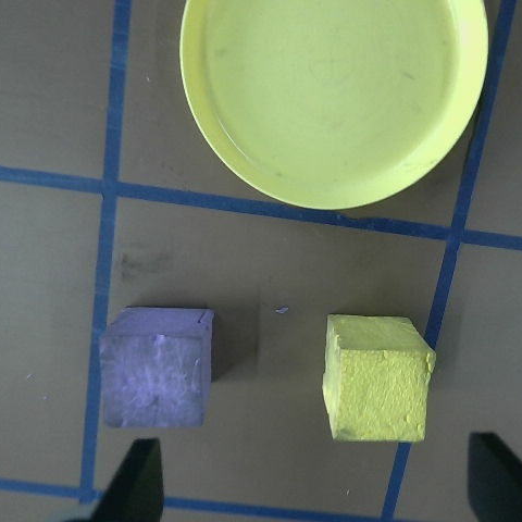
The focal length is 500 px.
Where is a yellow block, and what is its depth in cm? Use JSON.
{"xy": [378, 376], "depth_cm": 30.4}
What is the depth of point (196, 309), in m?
0.355
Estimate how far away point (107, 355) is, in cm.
30.0
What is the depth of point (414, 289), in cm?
35.7
